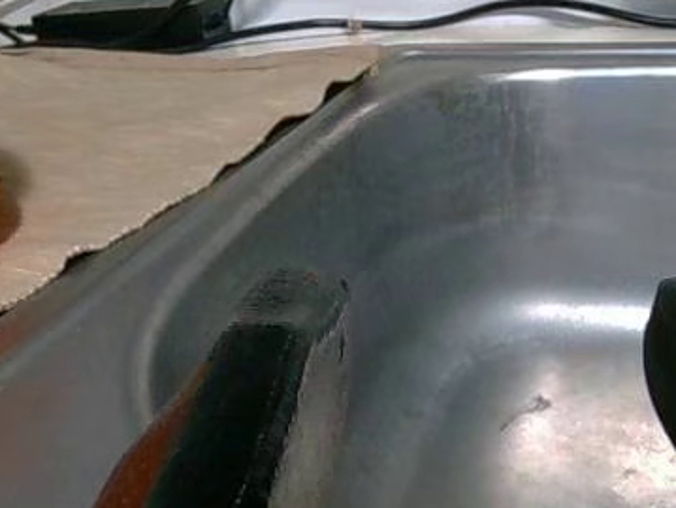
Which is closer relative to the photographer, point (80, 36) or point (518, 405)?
point (518, 405)

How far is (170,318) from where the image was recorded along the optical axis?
242 millimetres

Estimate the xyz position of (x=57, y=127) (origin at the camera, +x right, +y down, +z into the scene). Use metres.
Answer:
(-0.144, -0.066, 0.413)

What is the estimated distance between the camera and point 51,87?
0.493m

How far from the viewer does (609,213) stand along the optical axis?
0.443 meters

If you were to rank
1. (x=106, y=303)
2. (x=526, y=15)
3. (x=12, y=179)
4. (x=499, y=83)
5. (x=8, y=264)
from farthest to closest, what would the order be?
(x=526, y=15) > (x=499, y=83) > (x=12, y=179) > (x=8, y=264) > (x=106, y=303)

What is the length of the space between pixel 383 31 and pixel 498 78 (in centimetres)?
13.6

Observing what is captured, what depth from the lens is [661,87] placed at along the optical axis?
40.3 cm

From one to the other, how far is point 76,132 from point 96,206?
115mm

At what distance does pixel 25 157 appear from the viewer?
37.1cm

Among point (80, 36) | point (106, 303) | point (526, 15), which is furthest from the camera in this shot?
point (80, 36)

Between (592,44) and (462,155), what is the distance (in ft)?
0.346

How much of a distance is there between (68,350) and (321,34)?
0.381 m

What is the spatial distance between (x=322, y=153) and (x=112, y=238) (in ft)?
0.390

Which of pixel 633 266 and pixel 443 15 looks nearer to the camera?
pixel 633 266

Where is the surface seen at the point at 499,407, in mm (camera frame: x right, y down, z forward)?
(94, 88, 429)

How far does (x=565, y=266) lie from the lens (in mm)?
463

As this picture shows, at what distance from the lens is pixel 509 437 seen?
410mm

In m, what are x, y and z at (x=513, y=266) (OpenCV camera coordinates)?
(0.110, 0.008, 0.463)

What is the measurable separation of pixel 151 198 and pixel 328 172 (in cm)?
9.2

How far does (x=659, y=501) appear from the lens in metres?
0.353

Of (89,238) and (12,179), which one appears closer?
(89,238)

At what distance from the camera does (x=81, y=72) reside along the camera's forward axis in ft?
1.692
